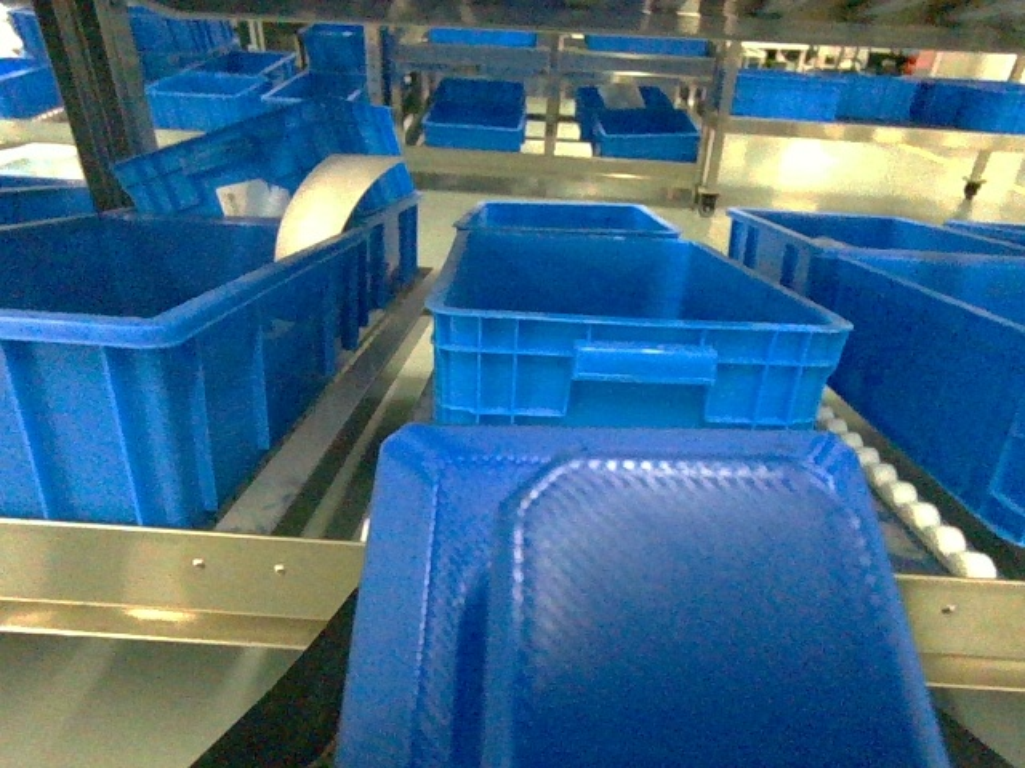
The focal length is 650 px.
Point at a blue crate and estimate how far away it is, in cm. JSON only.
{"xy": [510, 296], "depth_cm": 87.1}
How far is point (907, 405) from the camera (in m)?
0.647
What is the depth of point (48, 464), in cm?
42.2
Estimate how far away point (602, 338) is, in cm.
46.7
